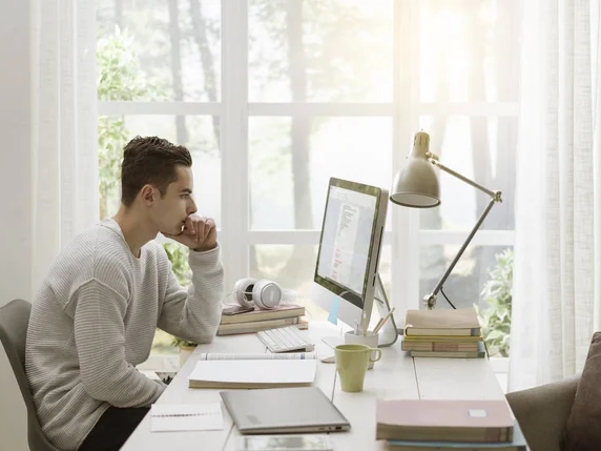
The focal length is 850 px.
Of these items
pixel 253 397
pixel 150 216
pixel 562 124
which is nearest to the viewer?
pixel 253 397

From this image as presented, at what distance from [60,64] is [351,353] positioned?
6.21ft

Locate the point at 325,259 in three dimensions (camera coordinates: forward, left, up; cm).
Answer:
(250, -7, -10)

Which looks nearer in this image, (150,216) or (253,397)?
(253,397)

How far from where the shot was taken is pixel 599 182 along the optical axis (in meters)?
3.15

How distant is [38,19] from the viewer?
320cm

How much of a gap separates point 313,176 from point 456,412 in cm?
200

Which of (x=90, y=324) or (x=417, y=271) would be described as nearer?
(x=90, y=324)

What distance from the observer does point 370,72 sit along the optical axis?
341cm

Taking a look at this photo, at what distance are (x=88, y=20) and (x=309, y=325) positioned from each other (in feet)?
4.94

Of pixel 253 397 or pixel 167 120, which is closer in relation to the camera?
pixel 253 397

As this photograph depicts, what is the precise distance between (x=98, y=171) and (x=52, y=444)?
1.48m

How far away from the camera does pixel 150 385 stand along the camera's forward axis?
6.92 ft

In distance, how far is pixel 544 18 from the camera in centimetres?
309

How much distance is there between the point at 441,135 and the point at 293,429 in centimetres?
204

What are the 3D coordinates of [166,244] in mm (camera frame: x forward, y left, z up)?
(3475, 547, -77)

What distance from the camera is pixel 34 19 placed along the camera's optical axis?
320cm

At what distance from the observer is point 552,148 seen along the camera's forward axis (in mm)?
3102

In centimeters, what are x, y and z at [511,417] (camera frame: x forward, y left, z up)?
(152, -38, -34)

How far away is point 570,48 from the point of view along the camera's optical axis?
9.98ft

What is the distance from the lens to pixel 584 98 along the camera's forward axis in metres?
3.07

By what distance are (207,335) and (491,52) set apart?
1735 mm

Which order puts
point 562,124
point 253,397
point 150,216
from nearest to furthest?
point 253,397, point 150,216, point 562,124
